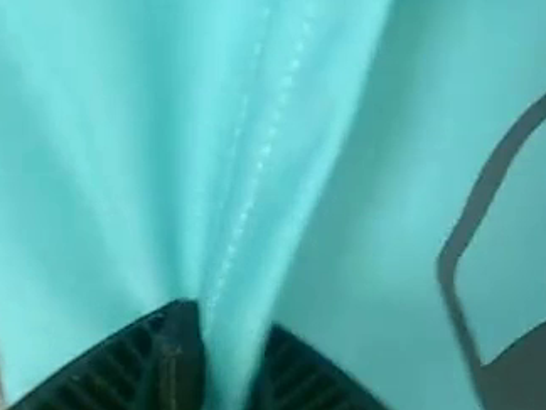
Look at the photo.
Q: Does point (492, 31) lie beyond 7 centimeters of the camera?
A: yes
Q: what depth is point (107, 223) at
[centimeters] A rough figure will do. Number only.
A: 13
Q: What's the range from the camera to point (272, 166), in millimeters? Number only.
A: 126
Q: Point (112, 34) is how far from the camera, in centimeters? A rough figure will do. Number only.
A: 12
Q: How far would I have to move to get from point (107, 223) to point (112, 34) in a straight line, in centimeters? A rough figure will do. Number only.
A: 3
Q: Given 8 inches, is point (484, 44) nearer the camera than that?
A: yes
